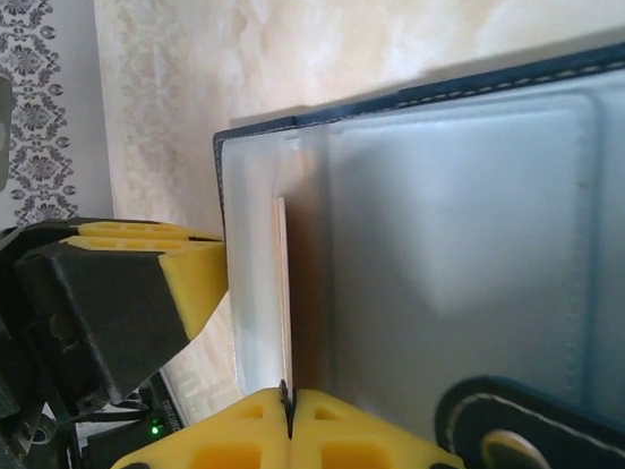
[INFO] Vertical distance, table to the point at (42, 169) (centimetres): 7
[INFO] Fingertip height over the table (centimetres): 3
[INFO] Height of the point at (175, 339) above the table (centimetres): 3
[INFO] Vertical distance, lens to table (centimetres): 7
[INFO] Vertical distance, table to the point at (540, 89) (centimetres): 0
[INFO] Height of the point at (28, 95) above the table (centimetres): 7
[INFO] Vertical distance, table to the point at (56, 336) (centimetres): 7
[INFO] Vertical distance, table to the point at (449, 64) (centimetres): 0
